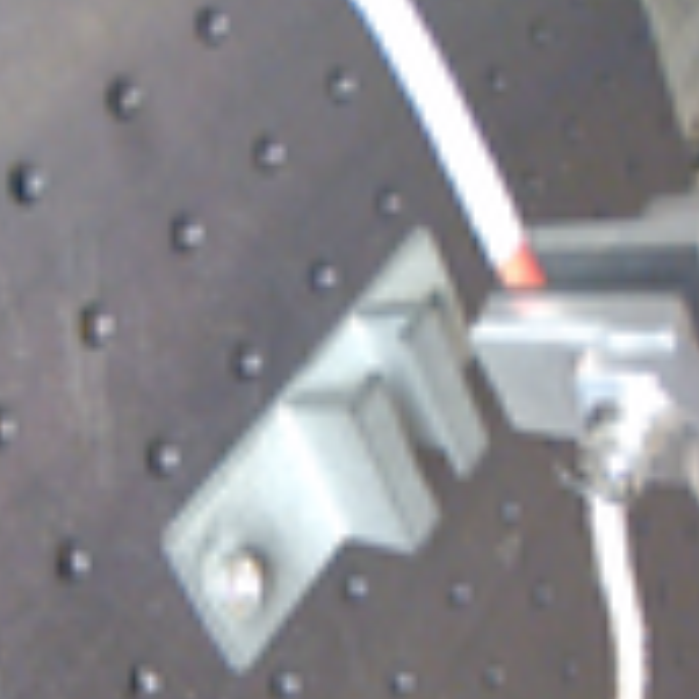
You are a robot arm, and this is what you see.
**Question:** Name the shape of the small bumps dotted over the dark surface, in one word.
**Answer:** Round

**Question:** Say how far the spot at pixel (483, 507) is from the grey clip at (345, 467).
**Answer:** about 2.5 inches

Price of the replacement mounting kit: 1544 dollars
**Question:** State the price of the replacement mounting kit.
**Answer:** 1544 dollars

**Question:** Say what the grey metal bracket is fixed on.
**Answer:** A dark, studded surface

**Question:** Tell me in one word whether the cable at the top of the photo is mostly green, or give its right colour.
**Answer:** White

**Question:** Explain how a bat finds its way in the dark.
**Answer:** Many bats make high-pitched calls and listen for the echoes.

